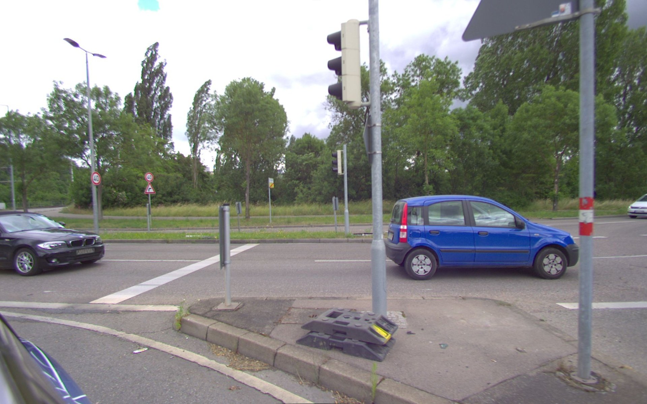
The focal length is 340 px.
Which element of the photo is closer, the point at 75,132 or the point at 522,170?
the point at 75,132

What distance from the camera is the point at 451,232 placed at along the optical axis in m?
5.99

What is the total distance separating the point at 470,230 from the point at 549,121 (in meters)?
23.6

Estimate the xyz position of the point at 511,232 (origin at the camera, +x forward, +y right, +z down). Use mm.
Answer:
(5924, 3398, 535)

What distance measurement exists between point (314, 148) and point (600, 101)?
47.3 meters

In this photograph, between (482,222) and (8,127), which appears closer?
(482,222)

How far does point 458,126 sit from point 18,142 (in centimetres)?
3374

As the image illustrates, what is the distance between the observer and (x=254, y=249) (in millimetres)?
11156

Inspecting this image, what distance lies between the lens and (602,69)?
224cm

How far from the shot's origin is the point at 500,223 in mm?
5999

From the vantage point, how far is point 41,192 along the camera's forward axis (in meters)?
78.8

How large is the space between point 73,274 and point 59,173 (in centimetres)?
2935

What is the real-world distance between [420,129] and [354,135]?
14.5m

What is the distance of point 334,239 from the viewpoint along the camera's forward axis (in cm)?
1212

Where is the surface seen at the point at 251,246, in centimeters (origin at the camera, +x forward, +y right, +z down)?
(1202, -241, 158)

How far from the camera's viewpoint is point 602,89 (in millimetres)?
2229

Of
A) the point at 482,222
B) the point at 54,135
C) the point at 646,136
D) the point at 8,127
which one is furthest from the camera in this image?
the point at 646,136

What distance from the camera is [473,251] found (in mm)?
6033

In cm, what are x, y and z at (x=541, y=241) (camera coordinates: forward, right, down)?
(588, 390, 70)

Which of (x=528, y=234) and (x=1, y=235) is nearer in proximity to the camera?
(x=528, y=234)

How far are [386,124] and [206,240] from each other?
36.0 ft

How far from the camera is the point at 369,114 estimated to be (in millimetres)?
3525

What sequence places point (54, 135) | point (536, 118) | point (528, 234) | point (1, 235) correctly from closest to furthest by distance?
point (528, 234) < point (1, 235) < point (54, 135) < point (536, 118)
